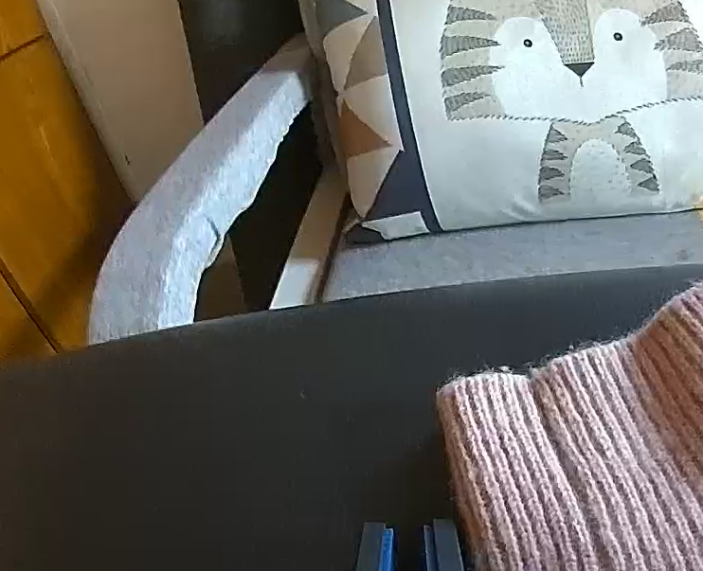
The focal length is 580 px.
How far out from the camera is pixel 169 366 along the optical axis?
169 millimetres

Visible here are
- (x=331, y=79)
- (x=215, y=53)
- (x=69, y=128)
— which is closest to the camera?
(x=331, y=79)

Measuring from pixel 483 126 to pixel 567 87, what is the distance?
0.08 metres

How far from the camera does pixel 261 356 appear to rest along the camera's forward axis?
162mm

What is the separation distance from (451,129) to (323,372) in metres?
0.36

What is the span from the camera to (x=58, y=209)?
3.042 feet

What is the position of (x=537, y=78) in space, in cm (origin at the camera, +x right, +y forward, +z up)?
(14.4, 43.3, 17.2)

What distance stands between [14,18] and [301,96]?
2.258 ft

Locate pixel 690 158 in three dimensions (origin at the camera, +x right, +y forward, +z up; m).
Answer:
(0.267, 0.408, 0.114)

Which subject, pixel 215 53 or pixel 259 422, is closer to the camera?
pixel 259 422

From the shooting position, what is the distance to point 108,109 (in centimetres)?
97.3

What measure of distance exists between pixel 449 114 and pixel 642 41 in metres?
0.17

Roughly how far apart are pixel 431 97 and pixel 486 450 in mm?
403

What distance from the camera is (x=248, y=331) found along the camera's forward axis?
172 millimetres

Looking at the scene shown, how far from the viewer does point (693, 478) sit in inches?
3.80

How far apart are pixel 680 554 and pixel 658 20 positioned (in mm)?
448

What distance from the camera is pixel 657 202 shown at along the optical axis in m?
0.43

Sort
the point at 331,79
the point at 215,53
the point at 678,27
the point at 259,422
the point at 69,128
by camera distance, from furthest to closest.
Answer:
the point at 69,128 > the point at 215,53 > the point at 331,79 > the point at 678,27 > the point at 259,422

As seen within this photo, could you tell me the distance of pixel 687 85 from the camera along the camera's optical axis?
394mm

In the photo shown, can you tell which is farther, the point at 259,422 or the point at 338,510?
the point at 259,422

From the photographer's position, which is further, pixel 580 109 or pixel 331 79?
pixel 331 79

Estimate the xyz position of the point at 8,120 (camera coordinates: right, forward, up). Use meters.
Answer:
(-0.568, 0.825, 0.296)

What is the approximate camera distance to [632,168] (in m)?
0.43
